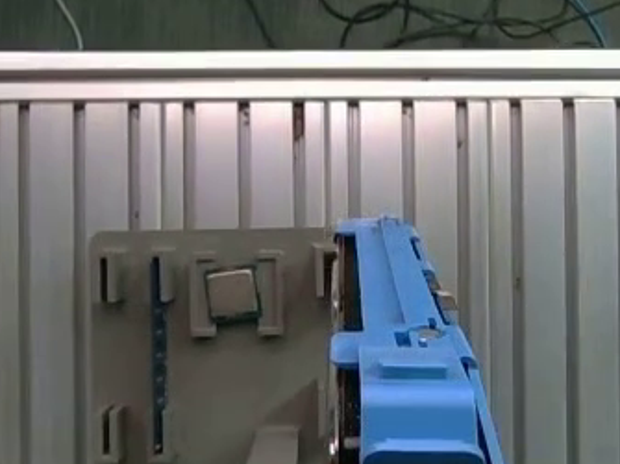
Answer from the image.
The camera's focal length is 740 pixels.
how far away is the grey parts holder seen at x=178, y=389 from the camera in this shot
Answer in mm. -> It's 531 mm away.
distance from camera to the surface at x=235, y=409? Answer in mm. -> Depth: 530 mm.
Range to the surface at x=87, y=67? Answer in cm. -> The surface at x=87, y=67 sits about 54.3 cm away.
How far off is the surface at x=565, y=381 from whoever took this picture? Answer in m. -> The camera is 0.533 m from the surface at x=565, y=381.
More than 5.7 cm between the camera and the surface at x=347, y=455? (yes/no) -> yes
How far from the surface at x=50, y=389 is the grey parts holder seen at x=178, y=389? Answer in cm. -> Around 9.4 cm, point to point.
